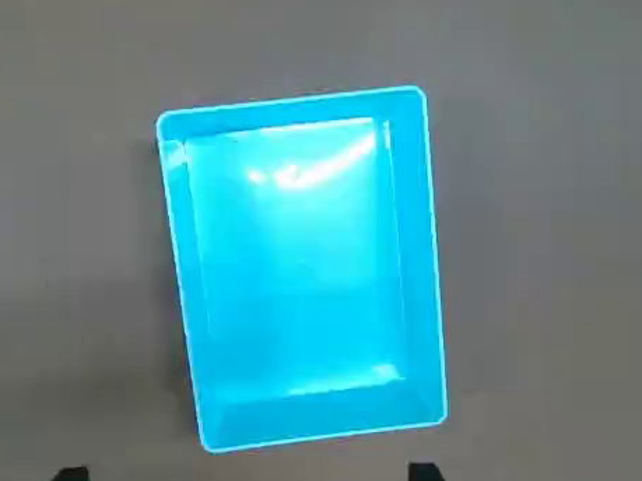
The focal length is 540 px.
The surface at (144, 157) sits 57 cm from the camera.
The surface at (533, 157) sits 62 cm from the camera.
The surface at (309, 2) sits 58 cm from the camera.
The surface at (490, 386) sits 63 cm from the camera.
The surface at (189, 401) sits 59 cm from the camera.
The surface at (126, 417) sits 58 cm from the camera.
